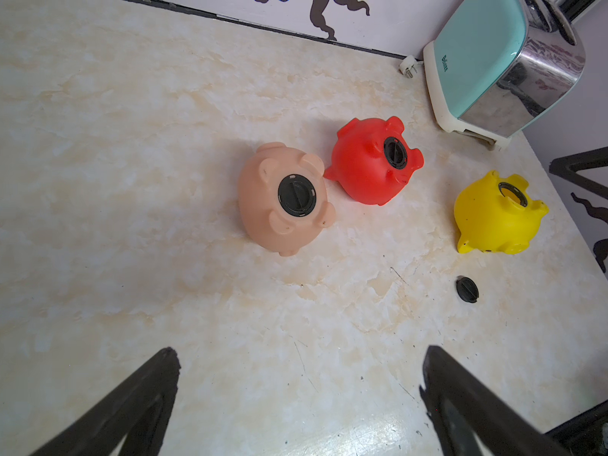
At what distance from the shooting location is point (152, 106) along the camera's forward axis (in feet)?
1.156

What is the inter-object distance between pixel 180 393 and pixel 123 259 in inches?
5.72

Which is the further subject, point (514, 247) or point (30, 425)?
point (514, 247)

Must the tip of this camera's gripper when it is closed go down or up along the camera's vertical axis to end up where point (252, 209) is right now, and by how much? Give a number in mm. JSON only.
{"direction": "up", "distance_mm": 66}

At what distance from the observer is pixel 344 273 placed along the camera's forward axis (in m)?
0.359

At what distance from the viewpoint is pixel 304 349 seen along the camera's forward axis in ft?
1.010

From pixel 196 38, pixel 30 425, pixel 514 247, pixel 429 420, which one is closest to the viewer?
pixel 30 425

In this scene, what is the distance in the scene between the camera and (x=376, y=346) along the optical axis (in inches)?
13.26

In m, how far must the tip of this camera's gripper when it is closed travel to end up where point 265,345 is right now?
0.218

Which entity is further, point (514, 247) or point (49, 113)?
point (514, 247)

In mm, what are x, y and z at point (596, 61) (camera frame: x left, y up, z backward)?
(-689, 368, -600)

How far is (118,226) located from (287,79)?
0.355m

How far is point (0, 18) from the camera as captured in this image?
1.069 ft

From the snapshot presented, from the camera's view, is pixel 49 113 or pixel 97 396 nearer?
pixel 97 396

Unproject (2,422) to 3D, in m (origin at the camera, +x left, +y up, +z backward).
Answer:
(0.250, -0.151, -0.212)

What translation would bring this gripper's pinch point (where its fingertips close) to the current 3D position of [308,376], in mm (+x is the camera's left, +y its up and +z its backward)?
(-6, -112, -202)

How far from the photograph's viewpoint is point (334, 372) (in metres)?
0.309

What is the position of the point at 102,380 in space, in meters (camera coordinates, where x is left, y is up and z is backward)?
(0.190, -0.134, -0.240)

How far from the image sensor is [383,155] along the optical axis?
325 mm

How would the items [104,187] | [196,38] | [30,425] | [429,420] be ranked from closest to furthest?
[30,425] < [104,187] < [429,420] < [196,38]

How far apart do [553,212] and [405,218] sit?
407 mm

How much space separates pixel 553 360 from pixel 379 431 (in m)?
0.335

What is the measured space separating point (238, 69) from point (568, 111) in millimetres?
817

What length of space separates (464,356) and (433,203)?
0.230 m

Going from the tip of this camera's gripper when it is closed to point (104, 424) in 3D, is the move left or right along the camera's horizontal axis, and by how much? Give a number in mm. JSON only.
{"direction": "left", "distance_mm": 47}

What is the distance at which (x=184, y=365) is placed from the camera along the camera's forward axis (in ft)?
0.869

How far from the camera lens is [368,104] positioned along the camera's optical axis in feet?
1.661
